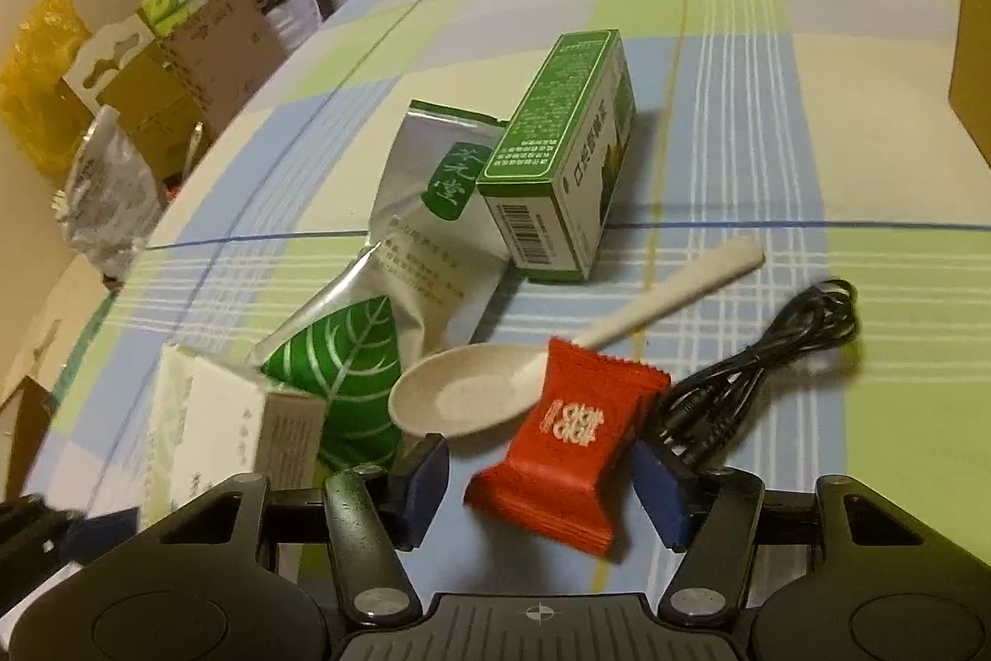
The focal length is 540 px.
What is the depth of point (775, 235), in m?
0.207
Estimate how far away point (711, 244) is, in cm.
21.5
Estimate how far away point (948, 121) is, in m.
0.214
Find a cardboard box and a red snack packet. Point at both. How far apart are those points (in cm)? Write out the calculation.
Cardboard box: pixel (546, 184), depth ≈ 18.1 cm
Red snack packet: pixel (550, 477), depth ≈ 15.3 cm
Offset across the image ≈ 9.2 cm
Depth offset = 18.1 - 15.3 = 2.8 cm
Straight-line distance = sqrt(offset across the image^2 + depth offset^2) = sqrt(9.2^2 + 2.8^2) = 9.6 cm
